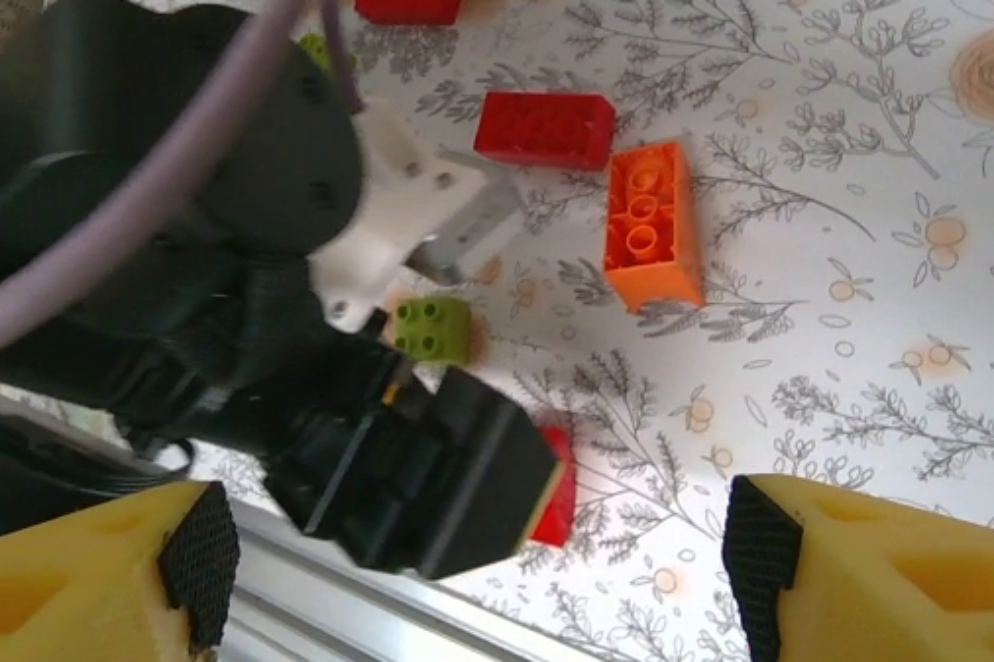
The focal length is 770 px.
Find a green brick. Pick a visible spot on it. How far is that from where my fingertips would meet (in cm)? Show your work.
Where the fingertips would meet: pixel (481, 513), depth ≈ 9.3 cm
Green brick: pixel (433, 325), depth ≈ 37.3 cm
Forward = object depth - fingertip depth = 37.3 - 9.3 = 28.0 cm
Right of the fingertips ≈ -2.0 cm
Down from the fingertips ≈ 1.5 cm
Total distance = √(forward² + right² + down²) = √(28.0² + (-2.0)² + 1.5²) = 28.1 cm
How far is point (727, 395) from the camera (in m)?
0.313
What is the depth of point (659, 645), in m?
0.302
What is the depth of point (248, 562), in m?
0.421
